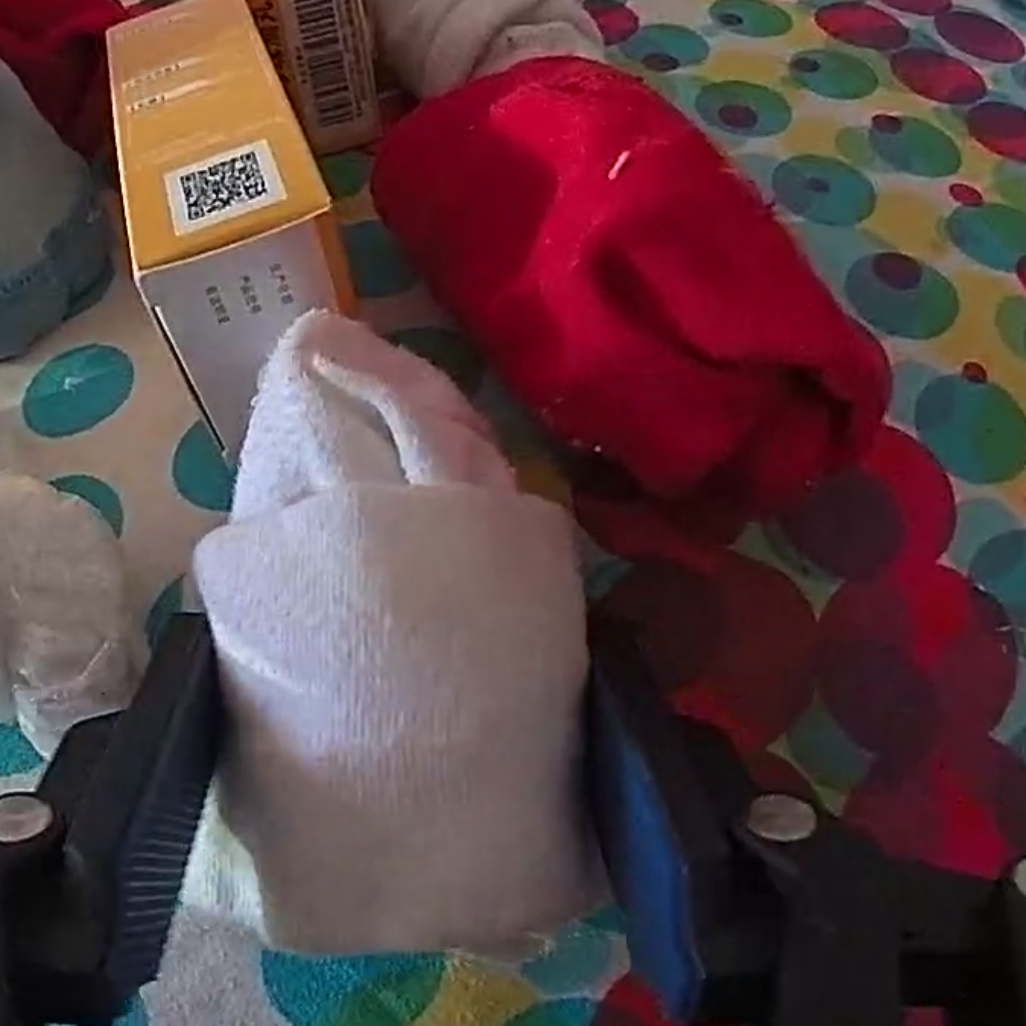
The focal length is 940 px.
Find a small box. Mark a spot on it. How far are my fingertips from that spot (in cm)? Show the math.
Where the fingertips would meet: pixel (406, 658), depth ≈ 12.9 cm
Small box: pixel (234, 243), depth ≈ 12.7 cm
Forward = object depth − fingertip depth = 12.7 − 12.9 = -0.2 cm
Right of the fingertips ≈ -2.4 cm
Down from the fingertips ≈ -5.8 cm
Straight-line distance = √(forward² + right² + down²) = √((-0.2)² + (-2.4)² + (-5.8)²) = 6.3 cm
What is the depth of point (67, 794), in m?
0.08
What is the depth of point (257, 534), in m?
0.10
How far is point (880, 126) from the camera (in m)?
0.20
